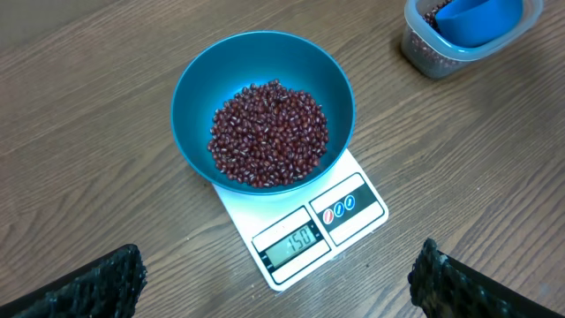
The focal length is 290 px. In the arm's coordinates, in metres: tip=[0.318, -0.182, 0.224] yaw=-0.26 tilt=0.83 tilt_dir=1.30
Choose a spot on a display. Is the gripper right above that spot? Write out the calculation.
Display: pixel (281, 252)
Where the gripper would land: (279, 268)
Offset right in the image ≈ 0.001 m
Offset up in the image ≈ 0.016 m
Image right, in the arm's axes = (cos(yaw), sin(yaw)) = (cos(-0.26), sin(-0.26)) = (0.966, -0.257)
Image up, in the arm's axes = (-sin(yaw), cos(yaw)) = (0.257, 0.966)
Move = offset right × image right + offset up × image up = 0.001 × (0.966, -0.257) + 0.016 × (0.257, 0.966) = (0.005, 0.015) m
Target = tip + move = (0.318, -0.182) + (0.005, 0.015) = (0.323, -0.167) m
Distance to move = √(0.005² + 0.015²) = 0.016 m
Lined up (within 0.02 m)? 0.016 < 0.02, so yes
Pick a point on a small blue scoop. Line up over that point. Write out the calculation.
Small blue scoop: pixel (473, 21)
Where the gripper would land: (279, 268)
Offset right in the image ≈ 0.223 m
Offset up in the image ≈ 0.270 m
Image right, in the arm's axes = (cos(yaw), sin(yaw)) = (cos(-0.26), sin(-0.26)) = (0.966, -0.257)
Image up, in the arm's axes = (-sin(yaw), cos(yaw)) = (0.257, 0.966)
Move = offset right × image right + offset up × image up = 0.223 × (0.966, -0.257) + 0.270 × (0.257, 0.966) = (0.285, 0.204) m
Target = tip + move = (0.318, -0.182) + (0.285, 0.204) = (0.603, 0.022) m
Distance to move = √(0.285² + 0.204²) = 0.350 m
Lined up before the move (within 0.02 m)? 0.350 ≥ 0.02, so no
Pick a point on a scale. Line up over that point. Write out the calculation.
Scale: pixel (298, 225)
Where the gripper would land: (279, 268)
Offset right in the image ≈ 0.019 m
Offset up in the image ≈ 0.043 m
Image right, in the arm's axes = (cos(yaw), sin(yaw)) = (cos(-0.26), sin(-0.26)) = (0.966, -0.257)
Image up, in the arm's axes = (-sin(yaw), cos(yaw)) = (0.257, 0.966)
Move = offset right × image right + offset up × image up = 0.019 × (0.966, -0.257) + 0.043 × (0.257, 0.966) = (0.029, 0.037) m
Target = tip + move = (0.318, -0.182) + (0.029, 0.037) = (0.347, -0.145) m
Distance to move = √(0.029² + 0.037²) = 0.047 m
Lined up before the move (within 0.02 m)? 0.047 ≥ 0.02, so no
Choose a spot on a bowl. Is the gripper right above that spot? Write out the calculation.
Bowl: pixel (258, 56)
Where the gripper would land: (279, 268)
Offset right in the image ≈ -0.027 m
Offset up in the image ≈ 0.214 m
Image right, in the arm's axes = (cos(yaw), sin(yaw)) = (cos(-0.26), sin(-0.26)) = (0.966, -0.257)
Image up, in the arm's axes = (-sin(yaw), cos(yaw)) = (0.257, 0.966)
Move = offset right × image right + offset up × image up = -0.027 × (0.966, -0.257) + 0.214 × (0.257, 0.966) = (0.029, 0.214) m
Target = tip + move = (0.318, -0.182) + (0.029, 0.214) = (0.347, 0.032) m
Distance to move = √(0.029² + 0.214²) = 0.216 m
Lined up (within 0.02 m)? 0.216 ≥ 0.02, so no
